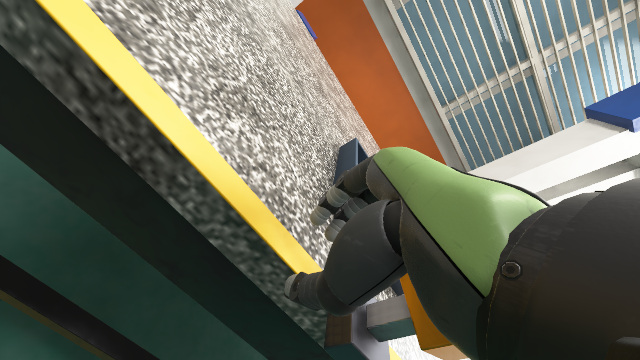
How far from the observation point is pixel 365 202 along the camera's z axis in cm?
18.8

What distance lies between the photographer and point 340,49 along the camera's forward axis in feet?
8.46

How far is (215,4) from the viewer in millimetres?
339

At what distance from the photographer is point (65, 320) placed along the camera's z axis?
482 millimetres

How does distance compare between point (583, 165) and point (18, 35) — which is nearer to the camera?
point (18, 35)

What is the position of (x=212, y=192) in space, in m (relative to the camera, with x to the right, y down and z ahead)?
(-0.083, 0.010, 0.185)

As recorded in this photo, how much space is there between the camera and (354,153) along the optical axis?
453 mm

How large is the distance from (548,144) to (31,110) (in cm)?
312.7

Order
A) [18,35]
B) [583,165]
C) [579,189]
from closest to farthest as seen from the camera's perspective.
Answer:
[18,35] → [583,165] → [579,189]

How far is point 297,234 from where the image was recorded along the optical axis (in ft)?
0.80

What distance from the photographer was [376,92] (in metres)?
2.73

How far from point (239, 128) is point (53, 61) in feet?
0.42

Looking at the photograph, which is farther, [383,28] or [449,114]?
[449,114]

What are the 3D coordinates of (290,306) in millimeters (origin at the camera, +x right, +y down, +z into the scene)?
(-30, 128, 241)

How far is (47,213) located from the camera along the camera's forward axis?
0.72 meters

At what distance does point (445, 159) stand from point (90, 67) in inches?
130.94

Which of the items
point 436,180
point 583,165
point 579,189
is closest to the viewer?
point 436,180

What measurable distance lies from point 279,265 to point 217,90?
0.602 ft

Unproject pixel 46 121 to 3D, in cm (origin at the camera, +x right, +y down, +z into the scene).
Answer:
(-22.8, -4.9, 19.9)

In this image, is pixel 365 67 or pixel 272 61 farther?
pixel 365 67

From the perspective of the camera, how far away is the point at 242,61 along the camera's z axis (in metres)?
0.33

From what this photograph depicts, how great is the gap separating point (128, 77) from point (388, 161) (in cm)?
17.4

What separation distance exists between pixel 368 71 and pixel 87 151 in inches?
110.31
